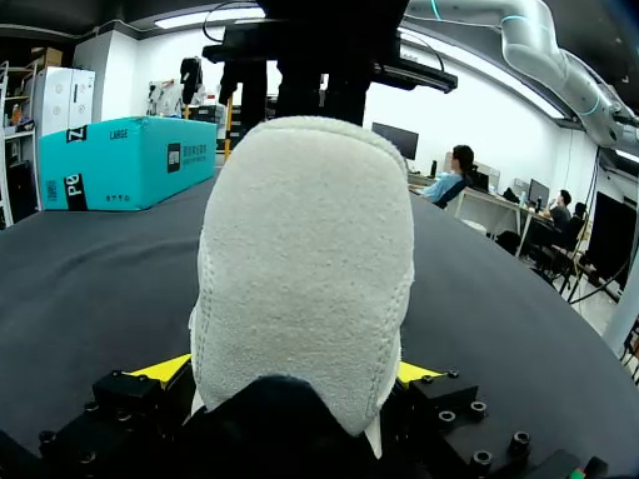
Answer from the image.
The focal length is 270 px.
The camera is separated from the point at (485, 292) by 10 inches.
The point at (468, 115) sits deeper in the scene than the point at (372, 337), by 115 inches.
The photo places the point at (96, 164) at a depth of 12 inches.
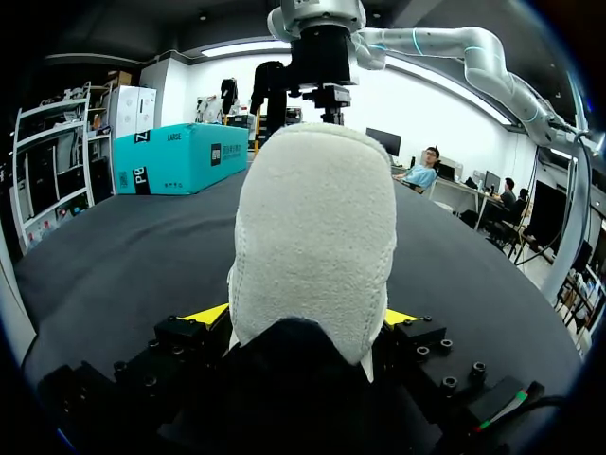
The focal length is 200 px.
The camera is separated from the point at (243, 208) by 3 inches.
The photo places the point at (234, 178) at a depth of 22 inches.
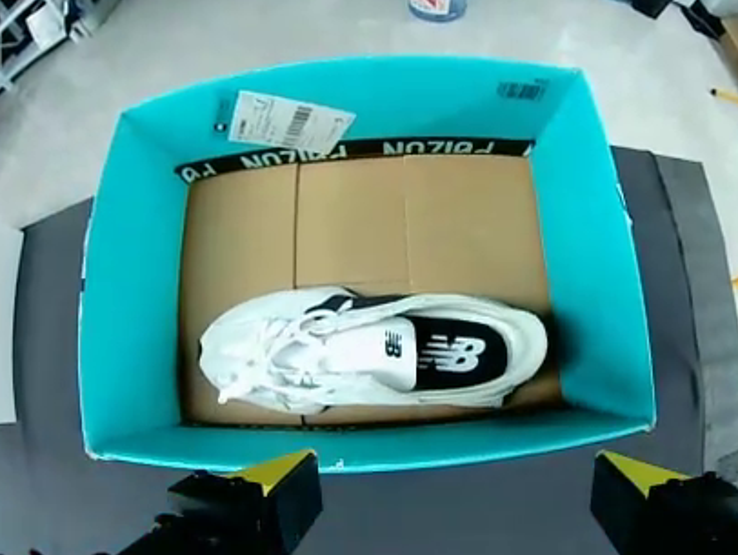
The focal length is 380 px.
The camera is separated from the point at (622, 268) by 9 inches.
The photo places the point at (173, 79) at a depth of 59 inches.
